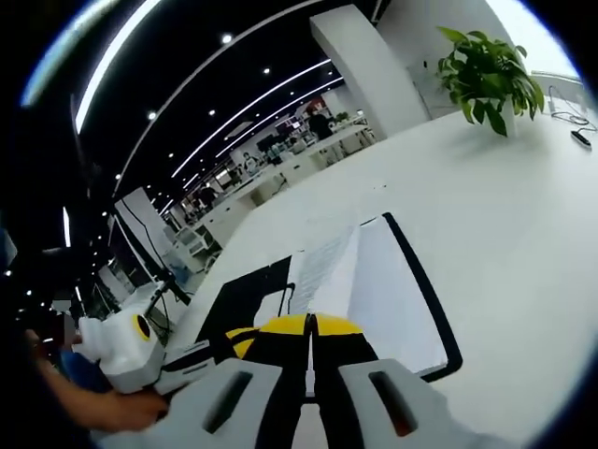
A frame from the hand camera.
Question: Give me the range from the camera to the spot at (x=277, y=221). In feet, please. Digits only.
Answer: 2.4

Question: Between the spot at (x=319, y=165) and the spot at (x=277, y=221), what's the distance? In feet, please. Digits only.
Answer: 7.1

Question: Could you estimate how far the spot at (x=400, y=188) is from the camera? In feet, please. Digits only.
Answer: 1.4

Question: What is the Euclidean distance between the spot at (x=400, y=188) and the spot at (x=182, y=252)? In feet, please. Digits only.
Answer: 12.1

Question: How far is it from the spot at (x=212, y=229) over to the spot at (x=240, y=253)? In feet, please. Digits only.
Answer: 7.9

